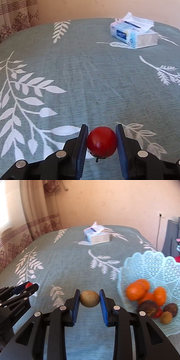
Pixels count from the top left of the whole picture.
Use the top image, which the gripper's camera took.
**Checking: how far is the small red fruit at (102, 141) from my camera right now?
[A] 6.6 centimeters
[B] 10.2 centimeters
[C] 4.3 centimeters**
B

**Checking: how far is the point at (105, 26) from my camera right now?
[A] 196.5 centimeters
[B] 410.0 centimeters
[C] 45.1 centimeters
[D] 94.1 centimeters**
C

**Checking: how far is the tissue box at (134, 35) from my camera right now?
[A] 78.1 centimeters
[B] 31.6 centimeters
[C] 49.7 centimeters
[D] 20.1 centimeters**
B

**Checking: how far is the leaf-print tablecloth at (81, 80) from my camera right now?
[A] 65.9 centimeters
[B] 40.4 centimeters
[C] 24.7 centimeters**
C

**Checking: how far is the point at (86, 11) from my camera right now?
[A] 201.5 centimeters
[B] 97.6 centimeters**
B

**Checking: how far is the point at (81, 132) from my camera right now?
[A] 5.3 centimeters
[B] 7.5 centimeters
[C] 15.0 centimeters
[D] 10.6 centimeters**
D

